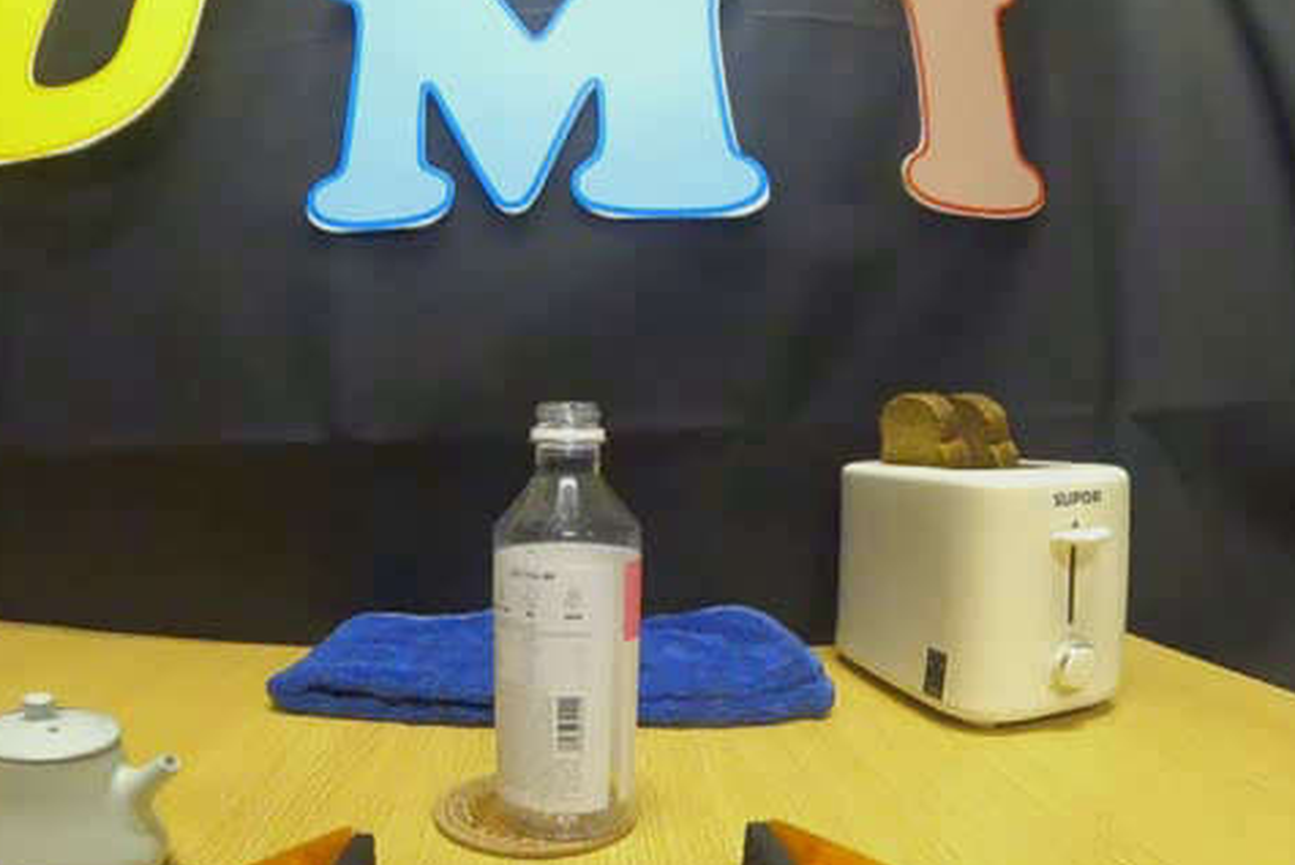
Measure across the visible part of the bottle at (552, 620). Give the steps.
Actual size ≈ 5.8 cm
Edge pixels: (494, 620), (639, 620)
Size in the image = 639 − 494 = 145 px
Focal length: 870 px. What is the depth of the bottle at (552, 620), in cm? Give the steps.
Depth = focal length × actual size ÷ size in the image = 870 × 5.8 ÷ 145 = 34.8 cm
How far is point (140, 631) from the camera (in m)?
0.669
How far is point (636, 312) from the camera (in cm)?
62.2
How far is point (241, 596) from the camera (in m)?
0.664
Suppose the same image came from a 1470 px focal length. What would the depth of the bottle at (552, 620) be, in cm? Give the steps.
Depth = focal length × actual size ÷ size in the image = 1470 × 5.8 ÷ 145 = 58.8 cm
